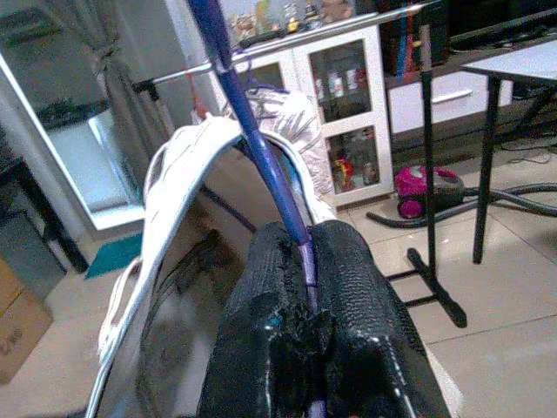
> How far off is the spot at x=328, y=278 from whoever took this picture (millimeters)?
70 millimeters
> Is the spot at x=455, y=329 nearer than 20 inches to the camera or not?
no
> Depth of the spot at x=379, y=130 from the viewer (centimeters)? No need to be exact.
144 centimeters
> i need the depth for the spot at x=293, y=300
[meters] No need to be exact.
0.07 meters
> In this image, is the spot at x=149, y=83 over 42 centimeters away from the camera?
yes
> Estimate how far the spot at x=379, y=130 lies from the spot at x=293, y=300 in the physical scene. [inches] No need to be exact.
58 inches
